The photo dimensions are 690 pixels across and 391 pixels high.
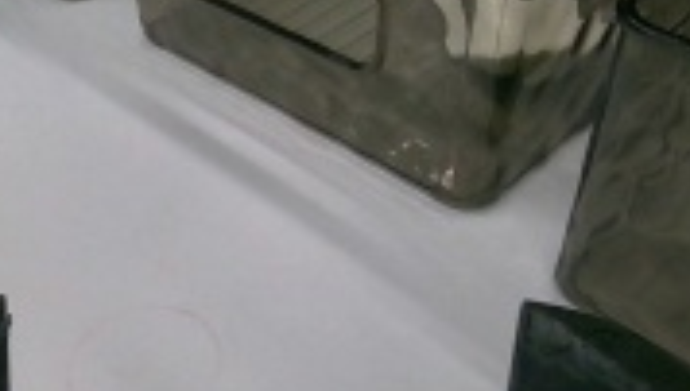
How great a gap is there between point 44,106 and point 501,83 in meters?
0.155

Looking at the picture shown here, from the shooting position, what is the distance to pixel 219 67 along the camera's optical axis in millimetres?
286

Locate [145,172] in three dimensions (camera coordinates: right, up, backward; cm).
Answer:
(-6.2, 0.7, -25.7)

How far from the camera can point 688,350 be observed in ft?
0.660

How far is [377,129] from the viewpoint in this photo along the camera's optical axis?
0.247m

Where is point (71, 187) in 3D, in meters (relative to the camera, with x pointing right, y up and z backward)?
(-0.084, 0.003, -0.253)

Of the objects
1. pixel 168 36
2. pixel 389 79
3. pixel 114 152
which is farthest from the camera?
pixel 168 36

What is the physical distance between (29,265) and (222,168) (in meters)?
0.066

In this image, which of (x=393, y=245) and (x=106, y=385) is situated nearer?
(x=106, y=385)

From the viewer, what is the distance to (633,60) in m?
0.175

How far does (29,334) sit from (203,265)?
0.167 feet

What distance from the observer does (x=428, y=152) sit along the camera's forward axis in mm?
238

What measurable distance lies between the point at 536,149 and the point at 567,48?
0.030 m

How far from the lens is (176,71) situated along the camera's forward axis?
0.974ft

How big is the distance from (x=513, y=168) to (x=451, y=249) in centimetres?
2.9

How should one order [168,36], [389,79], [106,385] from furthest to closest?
[168,36], [389,79], [106,385]

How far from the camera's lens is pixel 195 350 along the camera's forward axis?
20.7cm

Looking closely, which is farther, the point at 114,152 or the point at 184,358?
the point at 114,152

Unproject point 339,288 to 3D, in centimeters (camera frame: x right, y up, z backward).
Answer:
(-0.2, -2.4, -22.2)

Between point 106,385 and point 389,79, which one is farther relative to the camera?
point 389,79

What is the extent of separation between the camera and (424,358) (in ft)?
0.676

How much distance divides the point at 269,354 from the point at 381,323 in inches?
1.15

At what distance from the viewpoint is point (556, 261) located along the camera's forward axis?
0.223 metres
